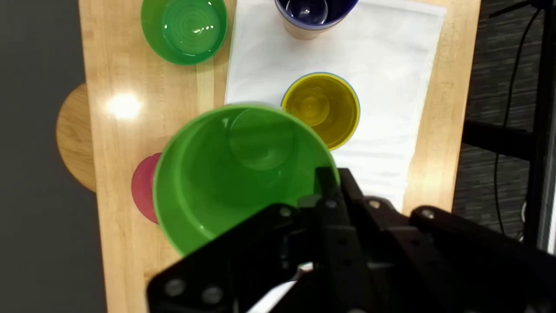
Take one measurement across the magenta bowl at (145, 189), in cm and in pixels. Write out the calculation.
Actual size ≈ 9.4 cm
Opposite edges: (144, 215), (146, 157)
Apparent size = sqrt((146 - 144)^2 + (215 - 157)^2) = 58 px
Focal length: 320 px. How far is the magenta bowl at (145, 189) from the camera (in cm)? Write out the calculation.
Depth = focal length * actual size / apparent size = 320 * 9.4 / 58 = 51.9 cm
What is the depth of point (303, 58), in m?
0.488
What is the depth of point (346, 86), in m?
0.344
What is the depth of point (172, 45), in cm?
48.7
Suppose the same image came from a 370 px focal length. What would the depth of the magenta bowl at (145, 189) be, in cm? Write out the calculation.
Depth = focal length * actual size / apparent size = 370 * 9.4 / 58 = 60.0 cm
